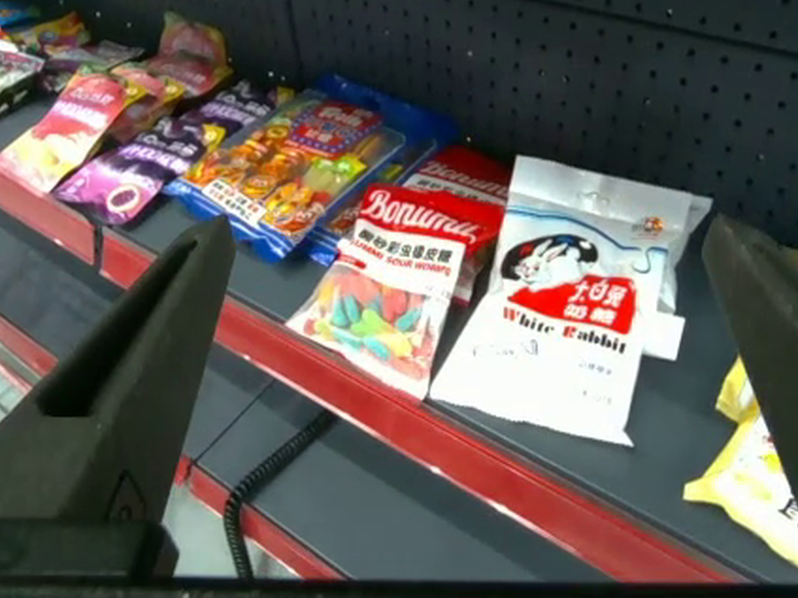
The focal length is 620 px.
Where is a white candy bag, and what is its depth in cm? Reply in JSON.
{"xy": [540, 368], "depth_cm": 43.1}
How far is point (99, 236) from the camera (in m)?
0.595
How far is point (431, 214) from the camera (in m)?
0.514
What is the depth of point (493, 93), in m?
0.610
